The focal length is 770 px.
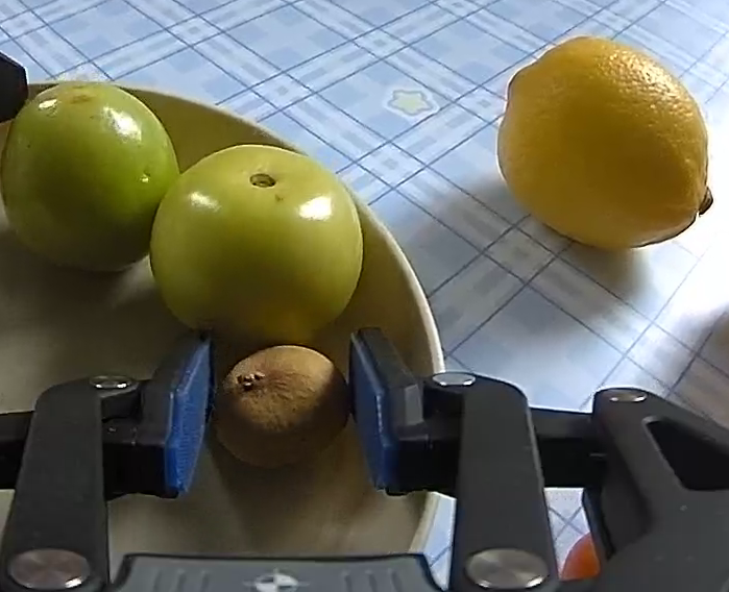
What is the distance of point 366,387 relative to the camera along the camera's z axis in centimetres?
11.3

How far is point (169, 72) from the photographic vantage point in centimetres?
24.8

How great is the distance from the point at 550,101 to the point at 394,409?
4.26 inches

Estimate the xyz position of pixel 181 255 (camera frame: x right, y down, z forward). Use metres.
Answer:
(-0.035, -0.007, 0.146)

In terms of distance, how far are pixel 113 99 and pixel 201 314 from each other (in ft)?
0.169

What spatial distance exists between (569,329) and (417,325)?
6.4 centimetres

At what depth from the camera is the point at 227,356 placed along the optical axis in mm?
151

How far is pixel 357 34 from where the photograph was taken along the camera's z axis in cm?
26.9

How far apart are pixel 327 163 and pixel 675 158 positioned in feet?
0.322

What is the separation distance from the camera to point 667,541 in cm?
6.4

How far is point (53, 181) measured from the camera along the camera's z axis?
152 mm

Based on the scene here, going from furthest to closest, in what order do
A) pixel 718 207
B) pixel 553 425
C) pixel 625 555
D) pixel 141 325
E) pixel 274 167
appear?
pixel 718 207, pixel 141 325, pixel 274 167, pixel 553 425, pixel 625 555

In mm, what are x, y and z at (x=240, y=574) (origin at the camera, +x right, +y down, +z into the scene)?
(-9, 23, 61)

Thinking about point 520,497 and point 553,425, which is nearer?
point 520,497

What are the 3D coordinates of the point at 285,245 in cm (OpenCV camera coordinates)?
(-1.4, -0.9, 14.3)

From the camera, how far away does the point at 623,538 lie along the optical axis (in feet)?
0.251

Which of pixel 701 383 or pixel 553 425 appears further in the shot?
pixel 701 383

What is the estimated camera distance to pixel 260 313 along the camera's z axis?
0.145 m

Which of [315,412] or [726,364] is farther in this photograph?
[726,364]

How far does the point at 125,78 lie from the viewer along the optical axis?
0.802 feet

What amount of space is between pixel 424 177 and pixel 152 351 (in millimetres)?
96

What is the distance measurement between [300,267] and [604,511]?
78mm

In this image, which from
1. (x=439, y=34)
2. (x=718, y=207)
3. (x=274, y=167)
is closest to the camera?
(x=274, y=167)
